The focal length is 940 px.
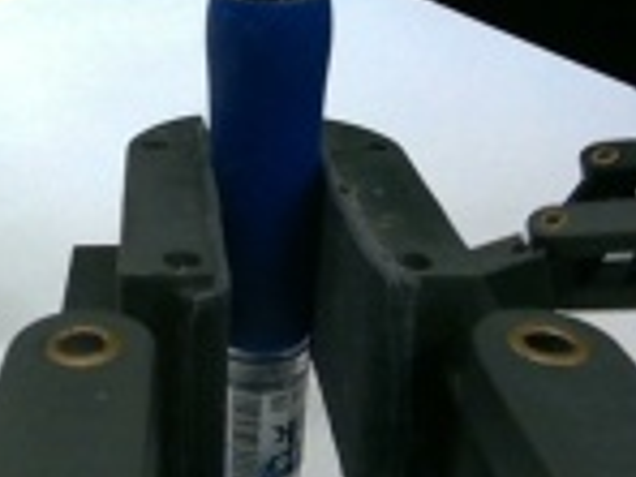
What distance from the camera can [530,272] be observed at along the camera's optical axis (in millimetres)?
181

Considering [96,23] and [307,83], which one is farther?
[96,23]

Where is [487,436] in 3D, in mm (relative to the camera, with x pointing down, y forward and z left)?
(14, 71, -12)

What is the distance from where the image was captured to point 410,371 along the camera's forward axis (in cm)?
8.0

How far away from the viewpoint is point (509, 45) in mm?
534

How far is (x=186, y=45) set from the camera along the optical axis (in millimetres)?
452

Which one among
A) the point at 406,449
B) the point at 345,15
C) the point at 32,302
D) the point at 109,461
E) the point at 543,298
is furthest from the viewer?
the point at 345,15

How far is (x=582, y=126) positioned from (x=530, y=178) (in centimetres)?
7.0

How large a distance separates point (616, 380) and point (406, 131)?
0.355m

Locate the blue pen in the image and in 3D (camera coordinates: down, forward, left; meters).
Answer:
(264, 152), at (-0.009, 0.094, 0.006)

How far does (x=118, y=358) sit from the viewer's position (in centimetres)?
6.9

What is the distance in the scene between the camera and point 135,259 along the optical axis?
78 millimetres

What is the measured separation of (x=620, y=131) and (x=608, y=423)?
42.3 centimetres

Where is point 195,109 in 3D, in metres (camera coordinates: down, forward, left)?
(-0.056, 0.399, 0.053)

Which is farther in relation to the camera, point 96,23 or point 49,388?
point 96,23

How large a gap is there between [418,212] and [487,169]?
32.7 centimetres

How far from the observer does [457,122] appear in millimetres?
440

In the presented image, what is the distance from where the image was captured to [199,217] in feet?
0.281
